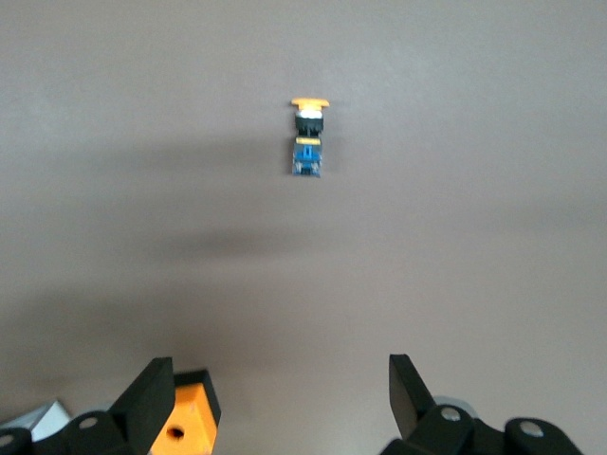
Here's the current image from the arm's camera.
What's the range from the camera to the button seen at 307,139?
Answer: 36.8 centimeters
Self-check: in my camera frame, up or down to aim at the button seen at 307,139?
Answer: up
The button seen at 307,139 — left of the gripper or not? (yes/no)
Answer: no
